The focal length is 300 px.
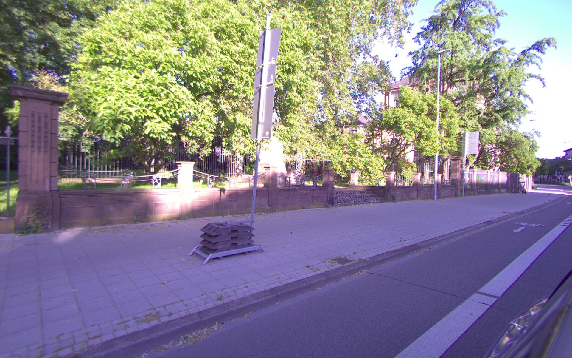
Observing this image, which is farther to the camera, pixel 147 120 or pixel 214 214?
pixel 214 214

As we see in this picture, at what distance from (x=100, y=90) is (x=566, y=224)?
14.1 m

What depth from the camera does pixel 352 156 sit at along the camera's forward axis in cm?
1934

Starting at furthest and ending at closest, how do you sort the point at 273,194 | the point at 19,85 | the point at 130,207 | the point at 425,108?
the point at 425,108 > the point at 273,194 > the point at 130,207 > the point at 19,85

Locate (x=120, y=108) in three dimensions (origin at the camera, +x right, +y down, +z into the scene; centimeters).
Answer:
(-302, -121, 553)

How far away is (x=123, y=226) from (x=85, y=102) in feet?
8.57

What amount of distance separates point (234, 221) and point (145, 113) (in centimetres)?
330

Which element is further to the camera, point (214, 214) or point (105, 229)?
point (214, 214)

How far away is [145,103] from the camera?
583 cm

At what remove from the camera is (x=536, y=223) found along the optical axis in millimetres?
9955

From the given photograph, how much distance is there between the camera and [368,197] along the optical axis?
14221mm

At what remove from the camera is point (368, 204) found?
502 inches

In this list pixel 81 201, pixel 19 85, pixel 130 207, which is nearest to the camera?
pixel 19 85

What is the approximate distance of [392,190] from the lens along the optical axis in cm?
1490

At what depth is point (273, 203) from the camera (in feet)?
32.3

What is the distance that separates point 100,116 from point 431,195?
17.7 meters

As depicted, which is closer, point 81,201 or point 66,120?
point 81,201

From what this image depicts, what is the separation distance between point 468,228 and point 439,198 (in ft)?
32.5

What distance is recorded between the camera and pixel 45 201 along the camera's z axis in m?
5.89

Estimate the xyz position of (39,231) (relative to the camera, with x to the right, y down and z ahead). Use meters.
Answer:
(-4.77, 1.05, 5.81)

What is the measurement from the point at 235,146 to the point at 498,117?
28.4 meters

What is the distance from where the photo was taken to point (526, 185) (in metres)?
31.2

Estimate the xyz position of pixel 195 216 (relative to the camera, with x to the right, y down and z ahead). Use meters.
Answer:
(-2.37, 1.08, 8.10)
